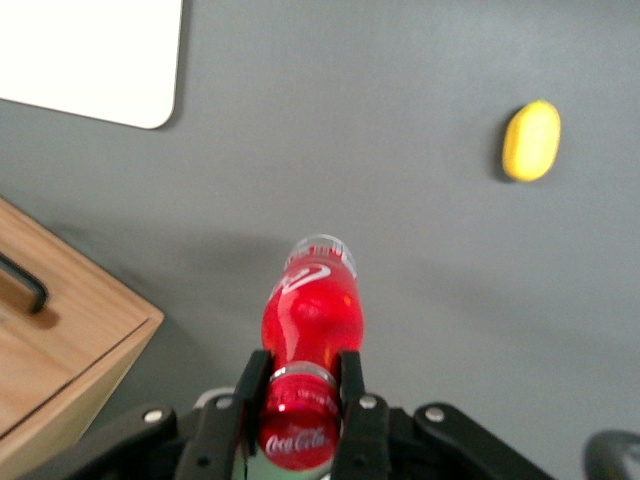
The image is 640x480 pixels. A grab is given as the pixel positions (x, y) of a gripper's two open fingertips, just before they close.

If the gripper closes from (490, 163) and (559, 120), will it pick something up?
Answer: Yes

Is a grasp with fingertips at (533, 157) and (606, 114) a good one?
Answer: No

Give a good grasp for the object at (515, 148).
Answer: [[488, 135], [563, 147]]

